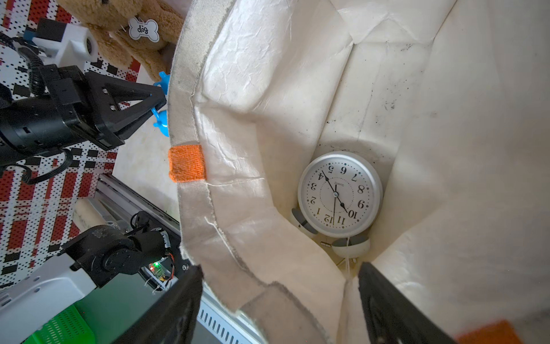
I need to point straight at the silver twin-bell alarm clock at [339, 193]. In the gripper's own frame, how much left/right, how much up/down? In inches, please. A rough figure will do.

Right by 3 in and down by 2 in

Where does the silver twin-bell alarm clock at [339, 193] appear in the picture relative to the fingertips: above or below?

Above

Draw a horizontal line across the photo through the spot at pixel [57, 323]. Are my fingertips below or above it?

Above

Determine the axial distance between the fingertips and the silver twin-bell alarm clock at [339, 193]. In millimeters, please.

152 mm

